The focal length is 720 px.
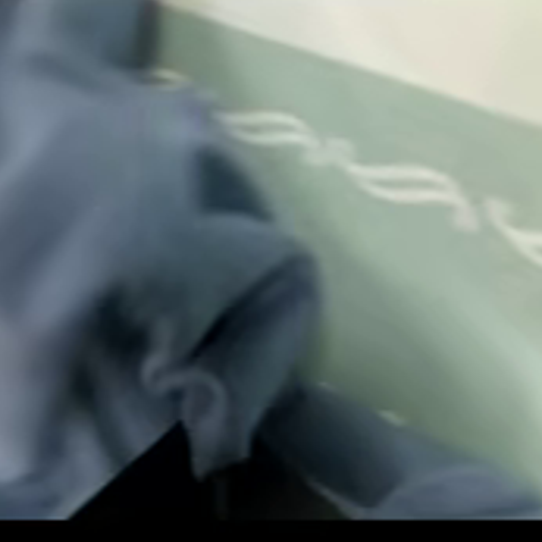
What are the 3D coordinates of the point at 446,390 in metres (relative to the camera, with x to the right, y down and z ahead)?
(0.041, 0.028, 0.175)

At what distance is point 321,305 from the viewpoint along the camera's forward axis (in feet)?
0.63

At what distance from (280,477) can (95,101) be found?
0.402 ft

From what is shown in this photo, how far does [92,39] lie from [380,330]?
0.12 m

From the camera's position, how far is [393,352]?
18.1 centimetres

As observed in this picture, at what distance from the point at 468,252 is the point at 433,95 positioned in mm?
34

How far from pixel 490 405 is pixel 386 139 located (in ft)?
0.21

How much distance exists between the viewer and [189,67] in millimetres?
196

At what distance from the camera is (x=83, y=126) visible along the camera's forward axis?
0.684 ft

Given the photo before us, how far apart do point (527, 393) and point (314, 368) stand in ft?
0.19

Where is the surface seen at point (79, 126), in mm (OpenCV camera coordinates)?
(-56, -43, 209)

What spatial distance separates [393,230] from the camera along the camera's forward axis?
0.17 m

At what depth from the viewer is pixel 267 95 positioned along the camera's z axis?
0.18 m

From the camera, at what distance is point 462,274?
16.4 cm

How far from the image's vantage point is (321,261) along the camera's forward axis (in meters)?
0.19

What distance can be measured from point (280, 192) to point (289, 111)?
21mm

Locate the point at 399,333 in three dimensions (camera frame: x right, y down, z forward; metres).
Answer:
(0.031, 0.015, 0.178)

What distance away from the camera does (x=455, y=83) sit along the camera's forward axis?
15.1cm
